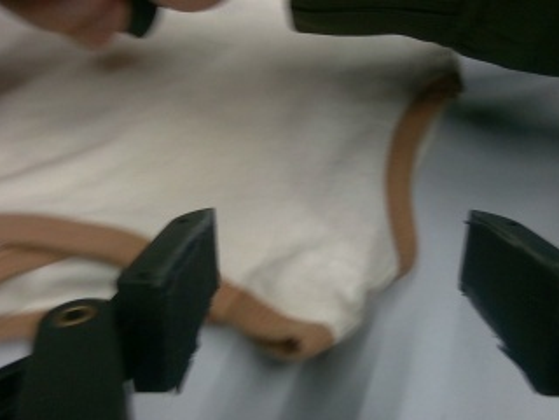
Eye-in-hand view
Need depth of pixel (465, 380) from the camera. (Unit: centimeters)
=> about 12.8 centimeters
At what distance from the camera does pixel (343, 153) appear? (Unit: centimeters)
=> about 17.5 centimeters
Guess how far pixel (189, 226) is from the lens. (Unit: centimeters)
=> about 8.2 centimeters
Answer this for the image: pixel (399, 128) closer to the camera than pixel (308, 375)?
=> no
Which of these is closer to the viewer: pixel (16, 314) or pixel (496, 93)?
=> pixel (16, 314)
how far pixel (465, 380) from pixel (189, 226)
(Unit: centimeters)
=> about 11.1 centimeters
